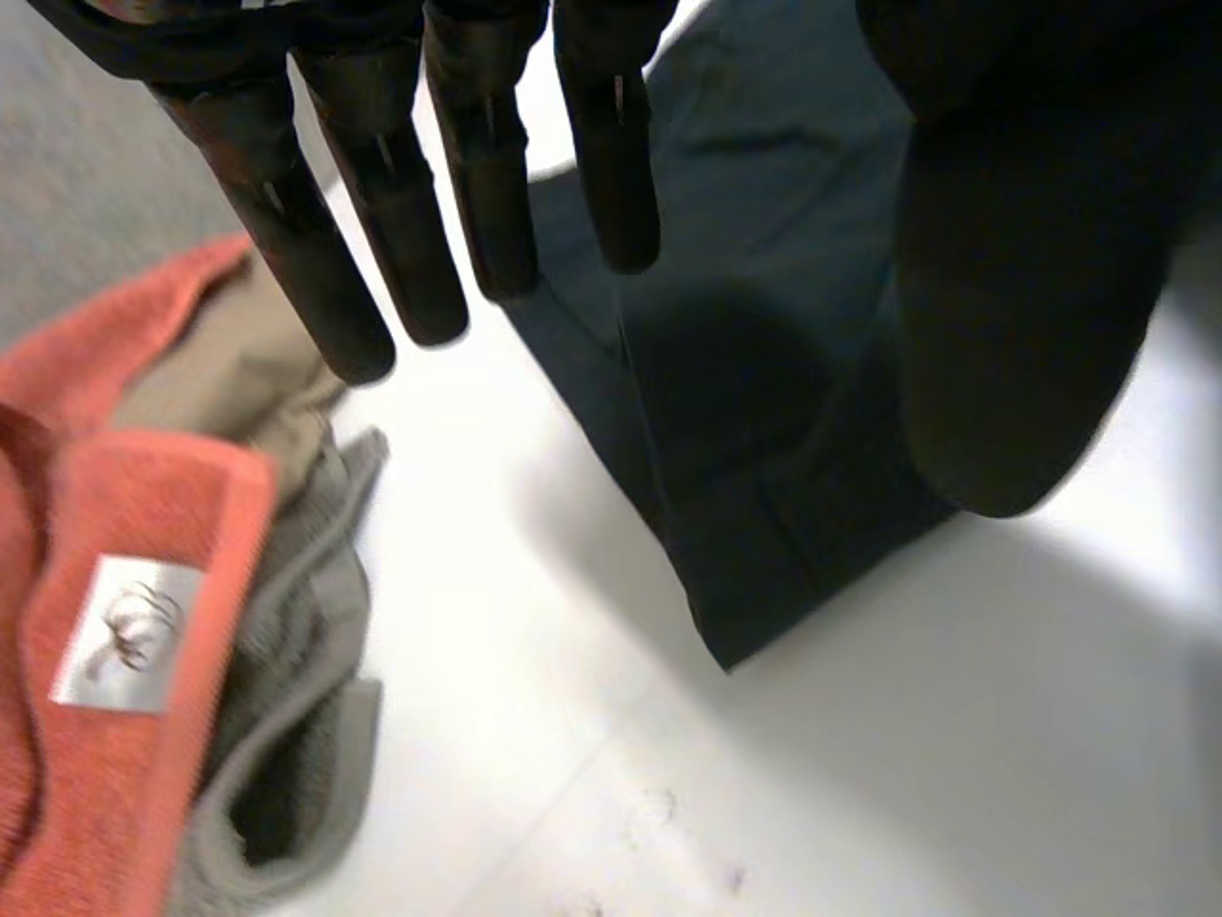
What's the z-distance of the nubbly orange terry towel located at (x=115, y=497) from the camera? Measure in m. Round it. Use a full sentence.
The z-distance from the camera to the nubbly orange terry towel located at (x=115, y=497) is 0.28 m.
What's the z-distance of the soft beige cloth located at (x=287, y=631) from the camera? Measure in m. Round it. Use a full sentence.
The z-distance from the camera to the soft beige cloth located at (x=287, y=631) is 0.29 m.
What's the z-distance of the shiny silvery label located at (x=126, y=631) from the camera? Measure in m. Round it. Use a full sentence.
The z-distance from the camera to the shiny silvery label located at (x=126, y=631) is 0.26 m.
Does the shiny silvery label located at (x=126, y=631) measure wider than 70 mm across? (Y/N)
N
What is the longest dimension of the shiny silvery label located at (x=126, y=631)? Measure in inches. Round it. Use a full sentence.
The longest side of the shiny silvery label located at (x=126, y=631) is approximately 2 in.
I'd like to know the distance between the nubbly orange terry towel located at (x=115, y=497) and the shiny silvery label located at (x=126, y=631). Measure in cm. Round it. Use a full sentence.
The 3D distance between the nubbly orange terry towel located at (x=115, y=497) and the shiny silvery label located at (x=126, y=631) comes to 6 cm.
